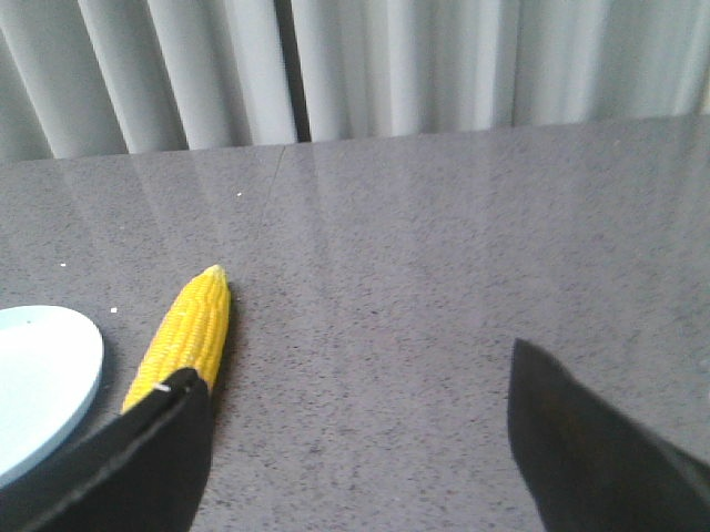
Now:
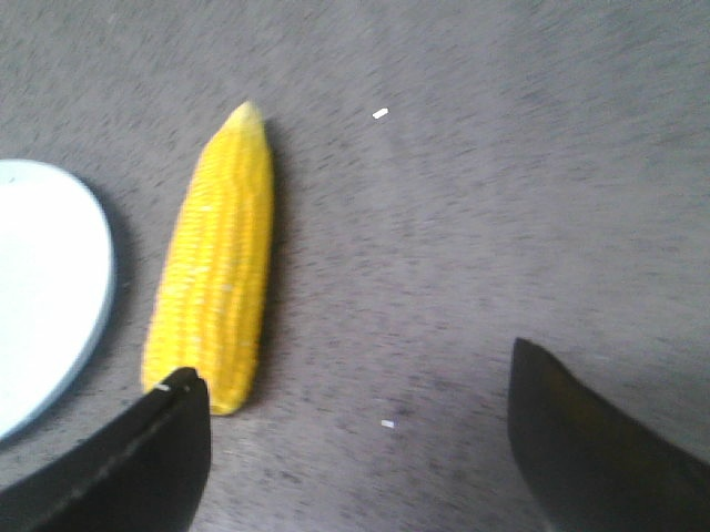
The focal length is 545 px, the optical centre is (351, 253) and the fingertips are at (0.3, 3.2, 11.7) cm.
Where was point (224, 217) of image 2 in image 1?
[194, 318]
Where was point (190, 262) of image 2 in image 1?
[167, 342]
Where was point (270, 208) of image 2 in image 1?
[226, 325]
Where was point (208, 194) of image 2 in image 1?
[184, 306]
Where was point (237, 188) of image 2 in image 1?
[206, 304]
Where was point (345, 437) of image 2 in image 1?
[269, 472]
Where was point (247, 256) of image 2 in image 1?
[208, 344]
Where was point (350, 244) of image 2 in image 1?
[282, 350]
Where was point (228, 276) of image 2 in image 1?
[193, 351]
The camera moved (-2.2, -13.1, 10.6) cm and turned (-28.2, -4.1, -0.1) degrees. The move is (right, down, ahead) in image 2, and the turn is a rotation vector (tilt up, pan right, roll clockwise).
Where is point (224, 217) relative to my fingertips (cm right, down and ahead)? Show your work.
Match in image 1: (194, 318)
Lens distortion: small
With the camera's turn undone = (194, 318) rotated by (28.2, 4.1, 0.1) degrees = (227, 40)
Shift in y = 40 − 217 = -177 px
Pixels from centre = 40 − 253 = -213 px
Depth = (focal length × move down − pixels from centre × move ahead) ÷ shift = (545 × (-13.1) − (-213) × 10.6) ÷ (-177) = (-7139.5 − (-2257.8)) ÷ (-177) = -4881.7 ÷ (-177) = 27.6 cm
Right of the camera = (x − centre x) × depth ÷ focal length = (224 − 351) × 27.6 ÷ 545 = -6.4 cm
Down from the camera = (y − centre y) × depth ÷ focal length = (217 − 253) × 27.6 ÷ 545 = -1.8 cm
Offset = (right, down, depth) − fingertips = (-6.4, -1.8, 27.6) − (0.3, 3.2, 11.7) = (-6.7, -5.0, 15.9) cm
Between the fingers? no
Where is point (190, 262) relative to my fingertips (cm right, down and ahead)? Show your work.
Match in image 1: (167, 342)
Lens distortion: small
With the camera's turn undone = (167, 342) rotated by (28.2, 4.1, 0.1) degrees = (203, 67)
Shift in y = 67 − 262 = -195 px
Pixels from centre = 67 − 253 = -186 px
Depth = (focal length × move down − pixels from centre × move ahead) ÷ shift = (545 × (-13.1) − (-186) × 10.6) ÷ (-195) = (-7139.5 − (-1971.6)) ÷ (-195) = -5167.9 ÷ (-195) = 26.5 cm
Right of the camera = (x − centre x) × depth ÷ focal length = (190 − 351) × 26.5 ÷ 545 = -7.8 cm
Down from the camera = (y − centre y) × depth ÷ focal length = (262 − 253) × 26.5 ÷ 545 = 0.4 cm
Offset = (right, down, depth) − fingertips = (-7.8, 0.4, 26.5) − (0.3, 3.2, 11.7) = (-8.1, -2.8, 14.8) cm
Between the fingers? no
